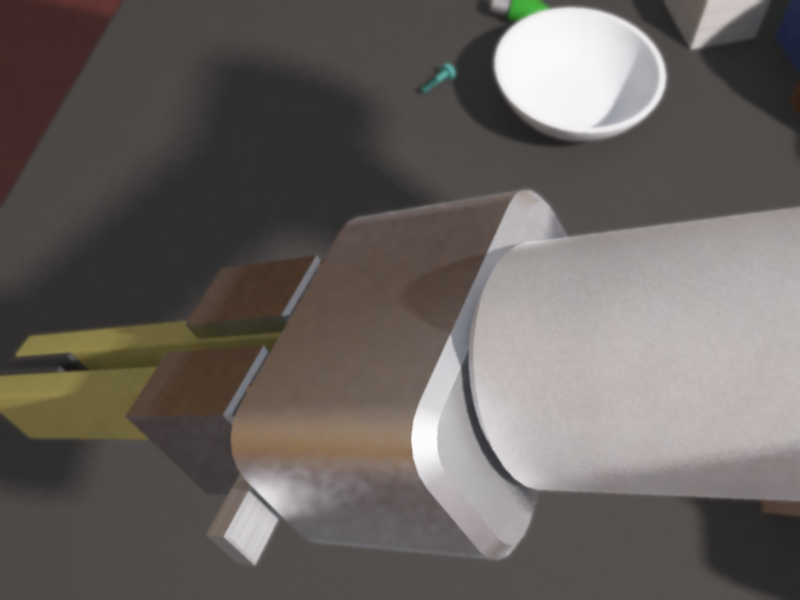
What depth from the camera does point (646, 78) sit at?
1.979 feet

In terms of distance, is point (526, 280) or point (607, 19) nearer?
point (526, 280)

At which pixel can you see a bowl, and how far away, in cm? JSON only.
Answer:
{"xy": [579, 73], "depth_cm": 62.6}

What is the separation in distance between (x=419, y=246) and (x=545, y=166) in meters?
0.407

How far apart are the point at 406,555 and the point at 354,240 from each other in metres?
0.288

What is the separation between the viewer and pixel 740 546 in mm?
475

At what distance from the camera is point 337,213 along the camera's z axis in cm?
57.2

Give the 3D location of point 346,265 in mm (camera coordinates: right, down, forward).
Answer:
(-11, -7, 208)

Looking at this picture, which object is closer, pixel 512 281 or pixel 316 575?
pixel 512 281

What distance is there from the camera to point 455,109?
0.614 metres

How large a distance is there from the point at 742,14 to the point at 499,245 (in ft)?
1.670

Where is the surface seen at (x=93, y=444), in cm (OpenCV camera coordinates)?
(-15.0, 7.1, 49.5)

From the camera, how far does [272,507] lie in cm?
20.1

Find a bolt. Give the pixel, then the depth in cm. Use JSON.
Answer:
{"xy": [444, 73], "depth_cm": 62.0}

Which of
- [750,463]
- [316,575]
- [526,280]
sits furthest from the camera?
[316,575]

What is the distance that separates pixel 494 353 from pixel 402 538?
42mm

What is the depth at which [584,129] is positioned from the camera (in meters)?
0.566

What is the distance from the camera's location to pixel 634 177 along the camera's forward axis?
589 mm

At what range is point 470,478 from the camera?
171mm
